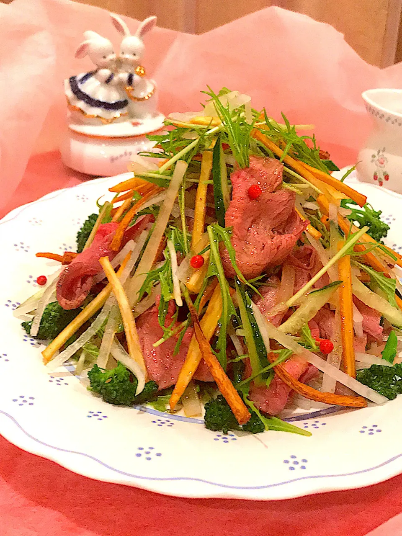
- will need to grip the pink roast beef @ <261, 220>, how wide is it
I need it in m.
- about 0.041 m
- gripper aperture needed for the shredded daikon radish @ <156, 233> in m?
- about 0.006 m
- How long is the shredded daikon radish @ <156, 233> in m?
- about 0.080 m
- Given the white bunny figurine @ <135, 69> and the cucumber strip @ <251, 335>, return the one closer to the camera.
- the cucumber strip
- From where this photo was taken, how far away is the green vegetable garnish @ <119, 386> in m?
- about 0.373 m
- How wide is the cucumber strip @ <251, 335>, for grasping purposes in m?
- about 0.007 m
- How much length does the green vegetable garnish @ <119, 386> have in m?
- about 0.035 m
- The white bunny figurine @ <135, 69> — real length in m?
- about 0.085 m
